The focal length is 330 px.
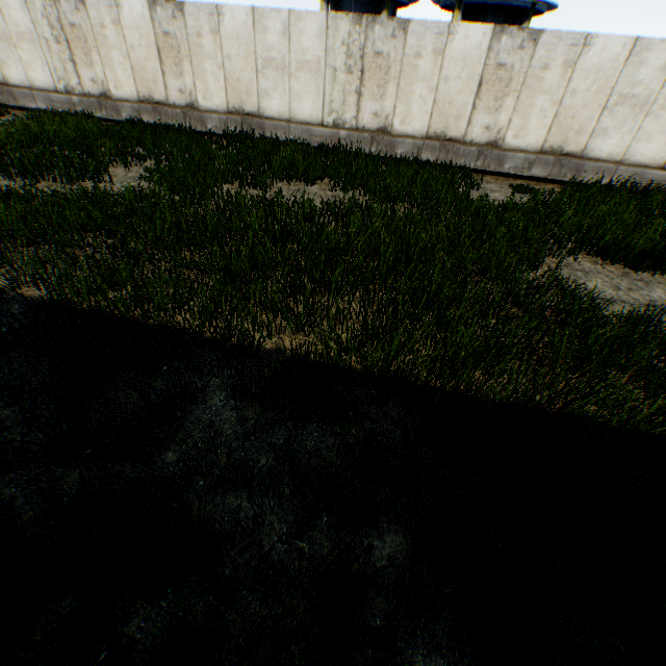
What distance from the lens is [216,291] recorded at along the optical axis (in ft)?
14.4

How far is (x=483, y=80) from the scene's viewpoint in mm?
10180

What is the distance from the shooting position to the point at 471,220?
7.08 metres

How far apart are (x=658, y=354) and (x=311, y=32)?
12.5 meters

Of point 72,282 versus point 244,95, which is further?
point 244,95

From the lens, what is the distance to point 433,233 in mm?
5941

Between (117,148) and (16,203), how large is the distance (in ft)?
18.5

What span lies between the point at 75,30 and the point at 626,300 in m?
18.6

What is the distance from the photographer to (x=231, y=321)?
380 cm

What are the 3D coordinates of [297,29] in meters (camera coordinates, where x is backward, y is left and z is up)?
(-10.49, 1.13, 9.56)

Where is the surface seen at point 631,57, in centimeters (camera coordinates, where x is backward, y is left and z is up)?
(-918, -822, 759)

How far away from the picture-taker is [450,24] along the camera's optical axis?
31.6 ft

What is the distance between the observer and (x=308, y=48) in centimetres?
1070

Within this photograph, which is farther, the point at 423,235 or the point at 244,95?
the point at 244,95

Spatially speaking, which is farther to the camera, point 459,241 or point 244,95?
point 244,95

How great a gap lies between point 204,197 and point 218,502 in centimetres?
630

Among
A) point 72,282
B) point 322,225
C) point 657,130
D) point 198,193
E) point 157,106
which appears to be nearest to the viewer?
point 72,282

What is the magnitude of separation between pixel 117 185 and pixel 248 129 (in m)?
6.58

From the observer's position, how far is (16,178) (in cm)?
770

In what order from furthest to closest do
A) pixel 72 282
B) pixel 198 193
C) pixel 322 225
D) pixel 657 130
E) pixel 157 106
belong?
pixel 157 106 → pixel 657 130 → pixel 198 193 → pixel 322 225 → pixel 72 282

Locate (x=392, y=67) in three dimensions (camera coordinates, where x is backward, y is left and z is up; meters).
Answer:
(-10.49, -1.89, 8.38)

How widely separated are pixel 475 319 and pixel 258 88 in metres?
12.4

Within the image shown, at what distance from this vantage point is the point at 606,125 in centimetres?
1013
